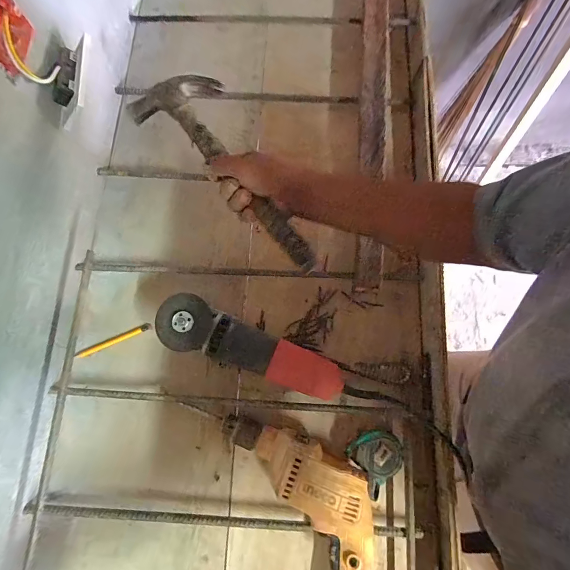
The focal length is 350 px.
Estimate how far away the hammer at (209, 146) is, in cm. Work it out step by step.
Edges: (129, 103), (314, 266)
True size across the line of sight ≈ 32.4 cm
Size in the image = √((314 - 129)² + (266 - 103)²) = 247 px
Distance from the camera = focal length · true size / size in the image = 350 · 32.4 / 247 = 45.9 cm
